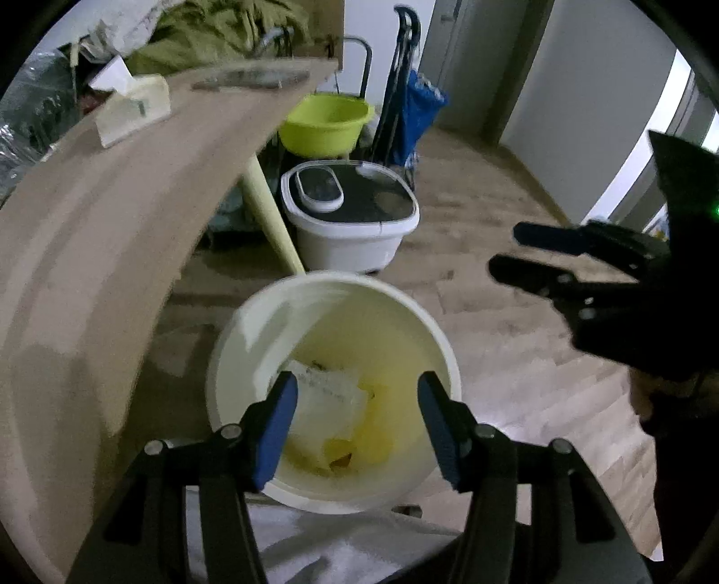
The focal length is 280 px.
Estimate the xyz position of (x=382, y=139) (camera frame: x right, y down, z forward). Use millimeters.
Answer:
(131, -767, 1113)

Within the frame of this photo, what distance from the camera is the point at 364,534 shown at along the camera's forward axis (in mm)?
195

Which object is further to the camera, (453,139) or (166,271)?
(453,139)

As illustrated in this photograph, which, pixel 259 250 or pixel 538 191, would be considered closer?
pixel 259 250

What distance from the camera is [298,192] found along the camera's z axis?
0.717m

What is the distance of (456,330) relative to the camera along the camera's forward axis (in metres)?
0.969

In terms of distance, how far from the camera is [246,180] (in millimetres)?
372

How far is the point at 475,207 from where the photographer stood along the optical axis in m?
1.410

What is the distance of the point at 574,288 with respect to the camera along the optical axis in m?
0.104

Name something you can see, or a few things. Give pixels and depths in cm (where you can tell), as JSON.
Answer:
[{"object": "wooden table", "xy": [90, 224]}, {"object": "bubble wrap sheet", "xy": [330, 391], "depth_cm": 33.4}, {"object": "cream round trash bucket", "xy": [444, 354], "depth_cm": 25.7}]

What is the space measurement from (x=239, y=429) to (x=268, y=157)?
1430mm

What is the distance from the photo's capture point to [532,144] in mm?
1623

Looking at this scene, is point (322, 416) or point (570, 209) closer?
point (322, 416)

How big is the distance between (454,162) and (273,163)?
1.245m

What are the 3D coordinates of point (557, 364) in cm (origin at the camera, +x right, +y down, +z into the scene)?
(87.6, 25.8, 93.6)

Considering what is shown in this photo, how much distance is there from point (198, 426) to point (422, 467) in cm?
76.9

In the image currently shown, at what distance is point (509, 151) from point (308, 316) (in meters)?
2.552

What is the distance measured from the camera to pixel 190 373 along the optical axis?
2.542 ft
